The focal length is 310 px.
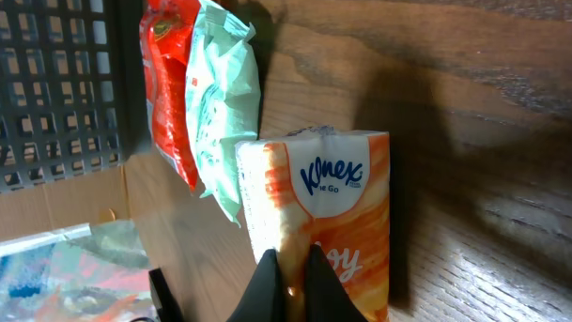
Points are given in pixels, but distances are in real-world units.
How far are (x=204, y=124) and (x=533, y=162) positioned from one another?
161 millimetres

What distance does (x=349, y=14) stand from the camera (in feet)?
0.38

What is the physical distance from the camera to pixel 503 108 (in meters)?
0.08

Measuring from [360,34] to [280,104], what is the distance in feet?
0.20

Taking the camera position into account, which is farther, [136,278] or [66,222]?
[136,278]

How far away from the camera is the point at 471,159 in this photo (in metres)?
0.09

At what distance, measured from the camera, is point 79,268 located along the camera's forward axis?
850 mm

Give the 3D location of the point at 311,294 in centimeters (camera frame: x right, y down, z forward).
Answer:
(0.6, 2.9, 6.7)

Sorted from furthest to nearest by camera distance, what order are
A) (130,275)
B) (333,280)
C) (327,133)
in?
1. (130,275)
2. (327,133)
3. (333,280)

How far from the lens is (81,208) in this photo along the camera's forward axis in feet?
2.63

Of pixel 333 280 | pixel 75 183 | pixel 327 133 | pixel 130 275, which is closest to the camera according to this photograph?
pixel 333 280

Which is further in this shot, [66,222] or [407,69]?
[66,222]

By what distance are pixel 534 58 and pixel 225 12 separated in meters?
0.15

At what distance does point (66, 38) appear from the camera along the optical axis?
351mm

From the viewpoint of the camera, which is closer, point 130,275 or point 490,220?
point 490,220

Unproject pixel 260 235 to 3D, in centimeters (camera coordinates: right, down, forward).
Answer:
(-0.8, 2.3, 9.3)

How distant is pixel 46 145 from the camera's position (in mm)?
376

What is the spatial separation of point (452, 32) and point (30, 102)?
0.43 metres

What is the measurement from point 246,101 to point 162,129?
11.4 centimetres

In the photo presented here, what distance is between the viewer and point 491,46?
7.9 cm

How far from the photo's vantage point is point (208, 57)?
0.563 ft

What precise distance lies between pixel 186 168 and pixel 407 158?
0.19 m

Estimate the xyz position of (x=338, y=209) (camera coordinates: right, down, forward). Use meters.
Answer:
(0.016, 0.015, 0.092)
